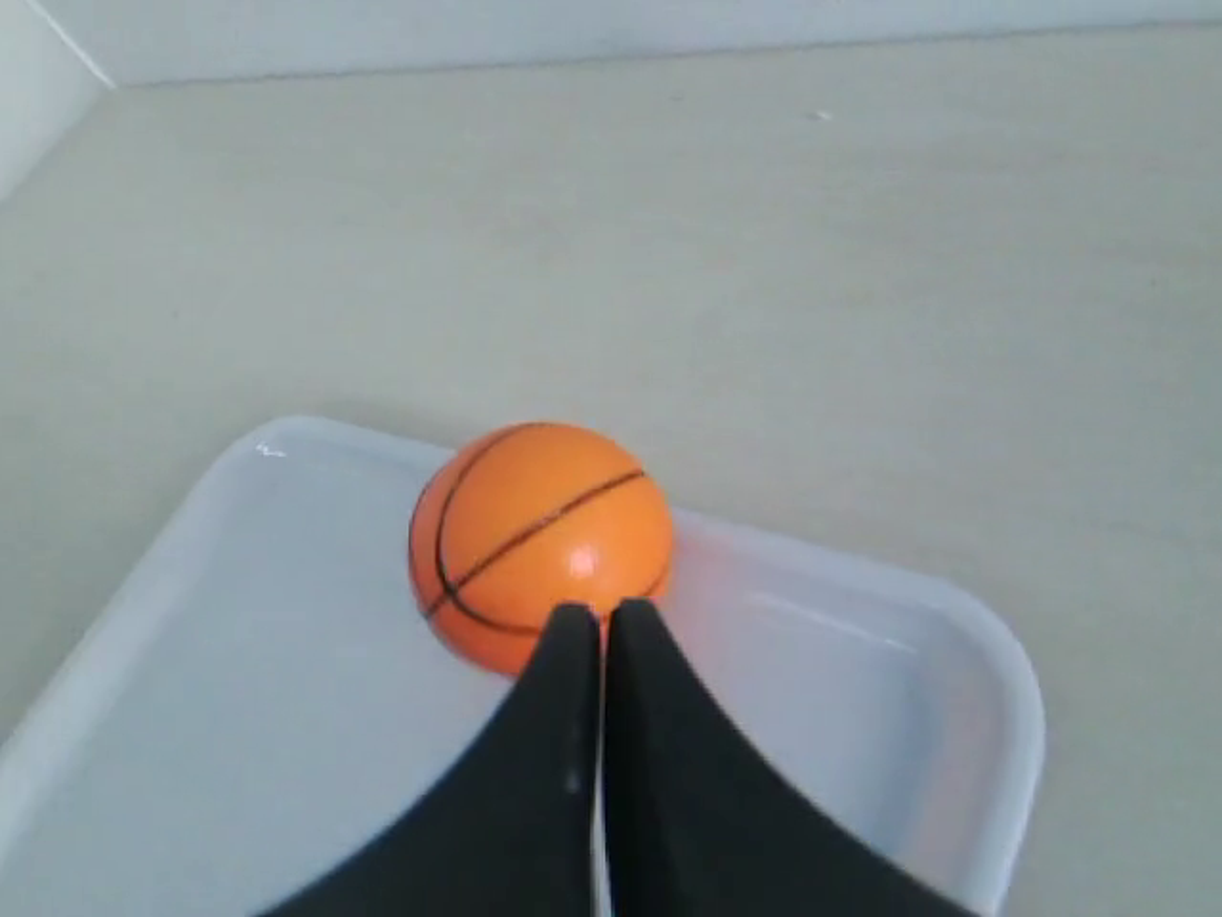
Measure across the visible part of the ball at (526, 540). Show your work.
Physical size ~ 5.5 cm
Endpoints: (417, 598), (649, 476)
Size in the image = sqrt((649 - 417)**2 + (598 - 476)**2) = 262 px
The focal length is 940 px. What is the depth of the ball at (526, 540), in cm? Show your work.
Depth = focal length * physical size / size in the image = 940 * 5.5 / 262 = 19.7 cm
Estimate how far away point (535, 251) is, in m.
0.340
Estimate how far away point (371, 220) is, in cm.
39.9
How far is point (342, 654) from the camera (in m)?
0.260
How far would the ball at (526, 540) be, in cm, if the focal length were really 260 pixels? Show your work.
Depth = focal length * physical size / size in the image = 260 * 5.5 / 262 = 5.5 cm
